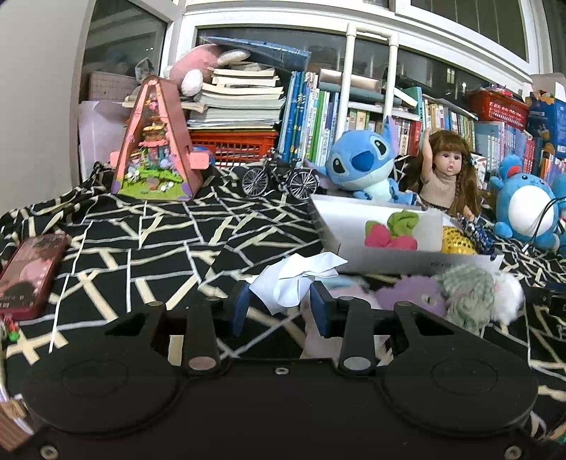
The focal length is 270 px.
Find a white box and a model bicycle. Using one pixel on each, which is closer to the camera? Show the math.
White box: at (339, 218), depth ~ 48.0 cm
Model bicycle: at (299, 181), depth ~ 59.6 cm
Compare the depths: 48.0 < 59.6
Closer: white box
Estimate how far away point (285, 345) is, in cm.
19.0
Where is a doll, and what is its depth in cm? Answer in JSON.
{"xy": [441, 174], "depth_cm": 53.2}
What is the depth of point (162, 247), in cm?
31.4
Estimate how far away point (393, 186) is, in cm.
53.4
